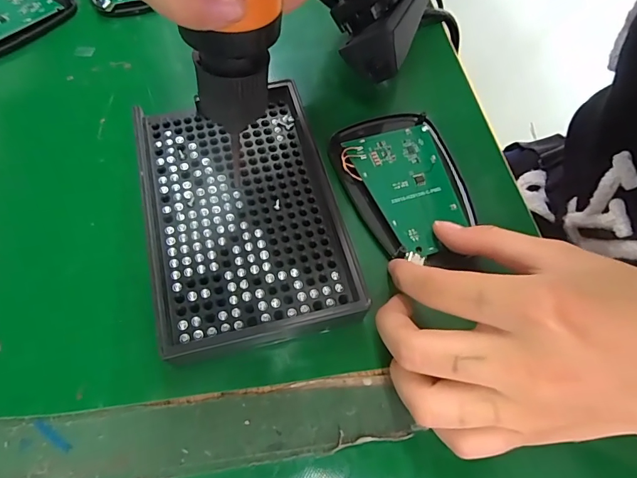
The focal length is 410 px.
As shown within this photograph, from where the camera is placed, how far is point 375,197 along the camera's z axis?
0.22 m

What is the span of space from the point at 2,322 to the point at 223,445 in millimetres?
120

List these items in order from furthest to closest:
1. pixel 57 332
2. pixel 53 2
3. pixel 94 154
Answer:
pixel 53 2, pixel 94 154, pixel 57 332

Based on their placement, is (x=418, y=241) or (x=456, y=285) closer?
(x=456, y=285)

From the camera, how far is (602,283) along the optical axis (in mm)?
152

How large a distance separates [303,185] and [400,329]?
0.09m

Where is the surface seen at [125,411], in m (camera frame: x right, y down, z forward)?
(-0.084, 0.074, 0.170)

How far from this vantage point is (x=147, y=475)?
15.9cm

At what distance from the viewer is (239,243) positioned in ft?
0.63

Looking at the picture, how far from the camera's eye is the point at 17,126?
22.9cm

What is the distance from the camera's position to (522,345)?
0.15 metres

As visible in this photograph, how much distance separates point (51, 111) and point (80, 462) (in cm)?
19.8

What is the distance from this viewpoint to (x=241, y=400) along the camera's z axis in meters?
0.18

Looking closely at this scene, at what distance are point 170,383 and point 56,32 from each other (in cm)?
25.0

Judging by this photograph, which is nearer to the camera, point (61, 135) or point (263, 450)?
point (263, 450)

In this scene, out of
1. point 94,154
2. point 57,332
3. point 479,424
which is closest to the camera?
point 479,424

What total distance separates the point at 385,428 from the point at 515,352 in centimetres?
6.3

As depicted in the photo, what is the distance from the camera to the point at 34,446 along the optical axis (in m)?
0.16

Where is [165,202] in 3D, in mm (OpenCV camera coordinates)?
(-78, -19, 199)

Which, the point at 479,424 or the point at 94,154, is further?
the point at 94,154

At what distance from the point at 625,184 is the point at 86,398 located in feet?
0.95

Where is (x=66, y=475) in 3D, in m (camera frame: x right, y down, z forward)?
(-0.102, 0.096, 0.157)

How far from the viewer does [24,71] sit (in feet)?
0.80
